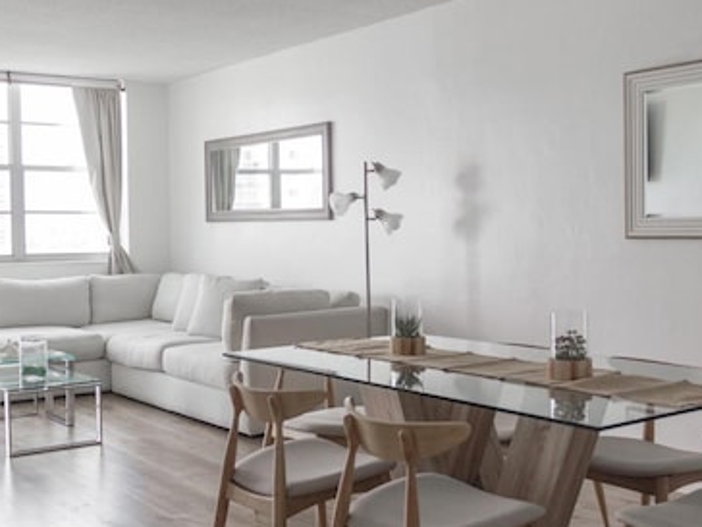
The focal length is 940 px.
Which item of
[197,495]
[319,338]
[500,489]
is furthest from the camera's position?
[319,338]

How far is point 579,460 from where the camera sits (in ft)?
9.32

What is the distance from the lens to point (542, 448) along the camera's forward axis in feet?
9.50

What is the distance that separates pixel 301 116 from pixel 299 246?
0.90 metres

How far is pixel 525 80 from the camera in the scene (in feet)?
16.1

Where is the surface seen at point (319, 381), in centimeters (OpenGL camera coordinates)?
(-15, -56, -444)

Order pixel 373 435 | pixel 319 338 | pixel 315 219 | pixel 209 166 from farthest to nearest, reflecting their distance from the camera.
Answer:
pixel 209 166 > pixel 315 219 > pixel 319 338 > pixel 373 435

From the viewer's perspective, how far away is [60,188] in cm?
783

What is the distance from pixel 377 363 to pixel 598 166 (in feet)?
6.14

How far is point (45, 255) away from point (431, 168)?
379 cm

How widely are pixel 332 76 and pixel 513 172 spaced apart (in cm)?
173

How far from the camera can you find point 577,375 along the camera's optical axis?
2.94 m

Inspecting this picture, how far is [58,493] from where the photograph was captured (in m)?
4.25

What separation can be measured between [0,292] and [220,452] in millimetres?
2830

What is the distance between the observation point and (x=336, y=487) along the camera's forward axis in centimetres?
291

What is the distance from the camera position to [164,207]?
8203 millimetres

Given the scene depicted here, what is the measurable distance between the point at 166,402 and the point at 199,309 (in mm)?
758

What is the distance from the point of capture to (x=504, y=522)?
8.32ft

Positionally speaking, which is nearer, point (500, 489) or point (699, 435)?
point (500, 489)

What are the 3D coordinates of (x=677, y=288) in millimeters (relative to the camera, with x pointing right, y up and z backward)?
(1450, -112, -4282)

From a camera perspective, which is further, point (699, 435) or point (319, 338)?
point (319, 338)

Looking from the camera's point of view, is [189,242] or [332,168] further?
[189,242]

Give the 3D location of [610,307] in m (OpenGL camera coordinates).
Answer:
(1.23, -0.21, -4.56)
